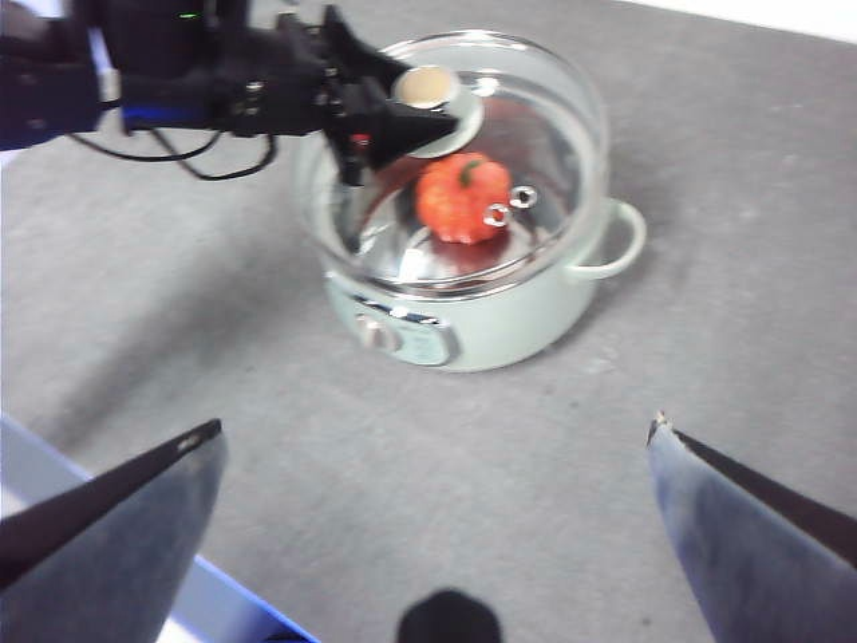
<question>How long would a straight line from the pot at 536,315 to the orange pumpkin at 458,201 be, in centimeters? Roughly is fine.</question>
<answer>approx. 12 cm</answer>
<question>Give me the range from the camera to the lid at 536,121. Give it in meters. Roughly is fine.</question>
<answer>approx. 0.52 m</answer>
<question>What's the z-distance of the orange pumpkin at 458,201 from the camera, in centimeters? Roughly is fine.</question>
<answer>approx. 51 cm</answer>
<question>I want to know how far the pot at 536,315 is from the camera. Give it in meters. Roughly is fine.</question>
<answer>approx. 0.46 m</answer>
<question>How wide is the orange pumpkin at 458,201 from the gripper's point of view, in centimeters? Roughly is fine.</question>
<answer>approx. 8 cm</answer>
